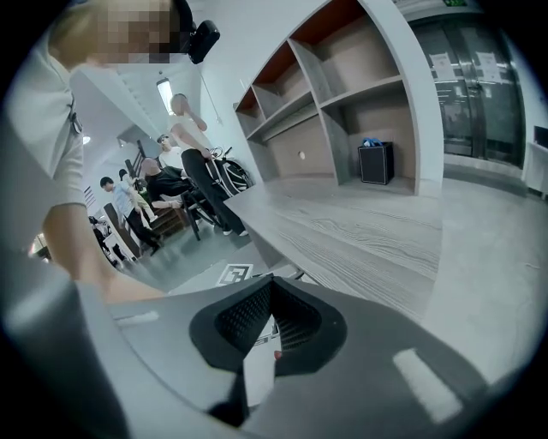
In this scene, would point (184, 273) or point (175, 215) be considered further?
point (175, 215)

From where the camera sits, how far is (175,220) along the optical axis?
2.455 meters

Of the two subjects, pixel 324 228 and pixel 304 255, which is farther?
pixel 324 228

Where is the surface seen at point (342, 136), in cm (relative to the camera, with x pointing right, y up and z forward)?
(24.2, 28.1, 38.5)

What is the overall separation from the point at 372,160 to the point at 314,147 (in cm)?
32.3

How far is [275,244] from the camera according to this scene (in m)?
0.278

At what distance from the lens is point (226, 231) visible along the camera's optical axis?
4.473 ft

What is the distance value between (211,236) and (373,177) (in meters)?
1.651

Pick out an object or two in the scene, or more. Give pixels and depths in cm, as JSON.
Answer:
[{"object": "desk", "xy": [360, 231], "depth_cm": 21.6}]

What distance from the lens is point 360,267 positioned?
15.9 cm

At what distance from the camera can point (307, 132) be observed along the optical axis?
548 millimetres

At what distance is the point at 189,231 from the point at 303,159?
2211mm

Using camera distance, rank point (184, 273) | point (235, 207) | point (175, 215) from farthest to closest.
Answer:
point (175, 215), point (184, 273), point (235, 207)

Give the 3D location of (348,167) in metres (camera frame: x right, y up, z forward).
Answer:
(0.279, 0.183, 0.432)

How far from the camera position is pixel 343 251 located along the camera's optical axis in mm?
195

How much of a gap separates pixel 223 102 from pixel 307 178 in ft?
4.452

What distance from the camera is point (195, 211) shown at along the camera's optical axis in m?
1.638

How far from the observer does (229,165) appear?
106.5cm
